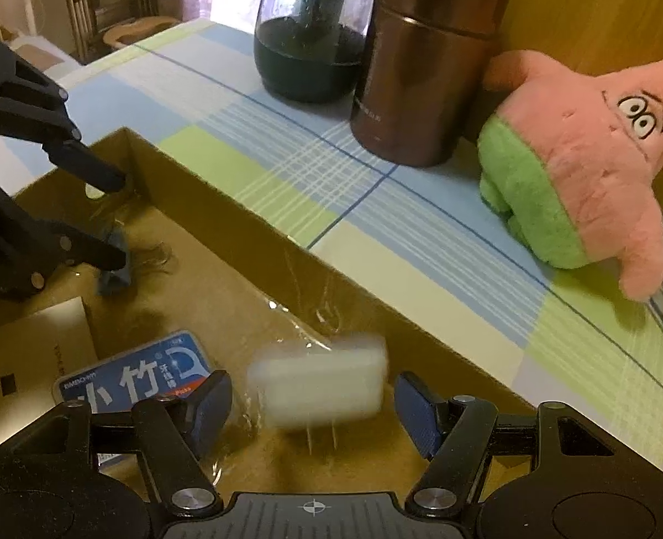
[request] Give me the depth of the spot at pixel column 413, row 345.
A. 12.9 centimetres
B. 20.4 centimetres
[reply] B
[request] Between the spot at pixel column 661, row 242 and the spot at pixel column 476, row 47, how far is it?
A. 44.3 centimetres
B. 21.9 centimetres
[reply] B
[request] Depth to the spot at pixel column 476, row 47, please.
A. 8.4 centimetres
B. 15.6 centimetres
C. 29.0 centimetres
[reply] C
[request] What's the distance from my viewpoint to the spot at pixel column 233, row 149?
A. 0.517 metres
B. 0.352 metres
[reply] B
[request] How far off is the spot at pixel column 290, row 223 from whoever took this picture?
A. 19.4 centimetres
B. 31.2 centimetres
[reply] B
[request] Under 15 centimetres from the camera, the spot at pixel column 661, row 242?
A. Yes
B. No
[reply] B
